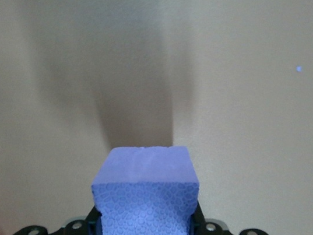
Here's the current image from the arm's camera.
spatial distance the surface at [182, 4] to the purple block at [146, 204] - 16.7 cm
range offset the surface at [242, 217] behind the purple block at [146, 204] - 12.1 cm
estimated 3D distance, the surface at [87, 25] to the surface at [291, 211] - 28.5 cm
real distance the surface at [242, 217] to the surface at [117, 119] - 17.4 cm
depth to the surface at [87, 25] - 20.1 cm
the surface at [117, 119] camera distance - 21.9 cm
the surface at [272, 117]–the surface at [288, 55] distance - 5.9 cm
